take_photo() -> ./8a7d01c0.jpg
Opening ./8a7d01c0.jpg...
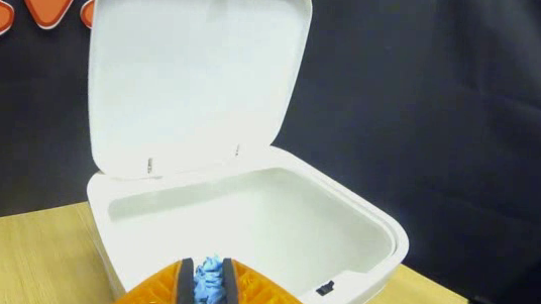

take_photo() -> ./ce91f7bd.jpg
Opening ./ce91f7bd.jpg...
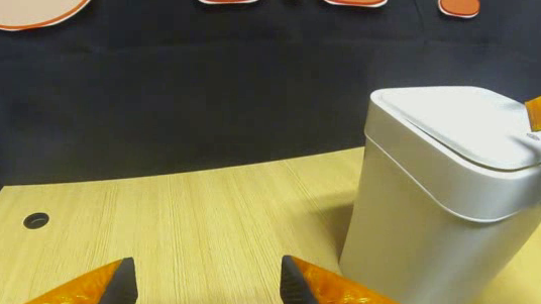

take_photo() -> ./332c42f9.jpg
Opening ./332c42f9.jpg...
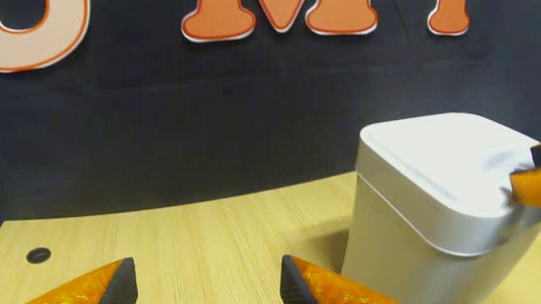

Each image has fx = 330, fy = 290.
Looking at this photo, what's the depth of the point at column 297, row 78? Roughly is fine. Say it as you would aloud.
Fifty-four centimetres
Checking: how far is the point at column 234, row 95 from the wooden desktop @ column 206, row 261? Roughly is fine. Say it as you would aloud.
Thirty-two centimetres
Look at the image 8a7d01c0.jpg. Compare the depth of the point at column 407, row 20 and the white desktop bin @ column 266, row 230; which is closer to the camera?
The white desktop bin @ column 266, row 230
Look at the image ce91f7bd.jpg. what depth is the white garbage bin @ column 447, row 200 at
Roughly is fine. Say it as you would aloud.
Twenty-two centimetres
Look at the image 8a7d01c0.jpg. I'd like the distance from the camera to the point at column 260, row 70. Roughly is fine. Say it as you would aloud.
Twenty-eight centimetres
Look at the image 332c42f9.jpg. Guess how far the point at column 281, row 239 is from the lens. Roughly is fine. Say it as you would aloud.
Fifty-six centimetres
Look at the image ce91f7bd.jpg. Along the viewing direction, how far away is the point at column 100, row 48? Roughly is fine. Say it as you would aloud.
Forty centimetres
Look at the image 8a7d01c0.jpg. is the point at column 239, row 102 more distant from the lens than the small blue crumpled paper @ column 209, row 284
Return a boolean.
True
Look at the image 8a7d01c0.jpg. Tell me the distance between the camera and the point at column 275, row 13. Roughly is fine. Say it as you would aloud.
Twenty-five centimetres
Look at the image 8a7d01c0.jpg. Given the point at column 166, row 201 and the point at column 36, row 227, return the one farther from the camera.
The point at column 36, row 227
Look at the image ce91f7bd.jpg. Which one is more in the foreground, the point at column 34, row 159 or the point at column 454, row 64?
The point at column 34, row 159
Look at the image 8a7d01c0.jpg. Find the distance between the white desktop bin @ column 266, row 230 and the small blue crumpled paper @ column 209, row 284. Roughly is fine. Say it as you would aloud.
Twenty-two centimetres
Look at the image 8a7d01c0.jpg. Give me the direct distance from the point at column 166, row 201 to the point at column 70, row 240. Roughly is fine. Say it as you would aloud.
Thirty-one centimetres
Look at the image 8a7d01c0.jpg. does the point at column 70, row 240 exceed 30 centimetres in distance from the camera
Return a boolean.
True
